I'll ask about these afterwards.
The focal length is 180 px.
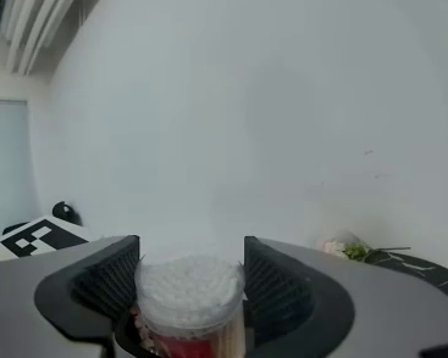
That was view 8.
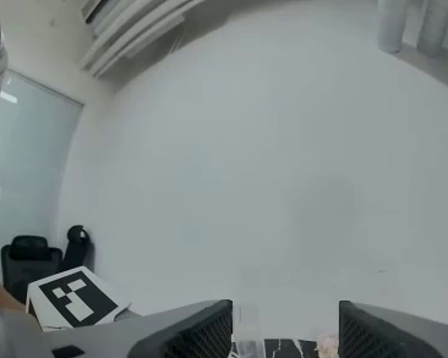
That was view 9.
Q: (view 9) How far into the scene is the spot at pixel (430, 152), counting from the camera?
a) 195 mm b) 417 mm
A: b
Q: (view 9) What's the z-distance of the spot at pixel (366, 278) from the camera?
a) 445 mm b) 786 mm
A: a
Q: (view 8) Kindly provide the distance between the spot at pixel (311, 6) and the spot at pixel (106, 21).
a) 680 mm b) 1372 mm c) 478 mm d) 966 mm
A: b
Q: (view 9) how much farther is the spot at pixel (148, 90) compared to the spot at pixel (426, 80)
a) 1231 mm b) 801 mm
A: a
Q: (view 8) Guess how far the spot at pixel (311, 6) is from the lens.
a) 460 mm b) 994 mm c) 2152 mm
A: a
